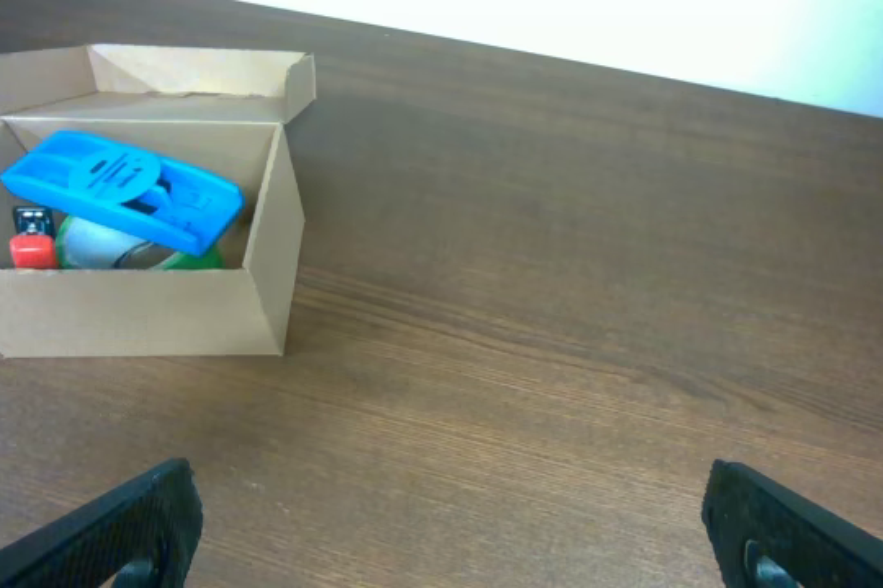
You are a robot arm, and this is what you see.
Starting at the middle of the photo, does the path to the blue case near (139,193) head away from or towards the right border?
away from
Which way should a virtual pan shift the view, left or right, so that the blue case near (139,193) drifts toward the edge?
right
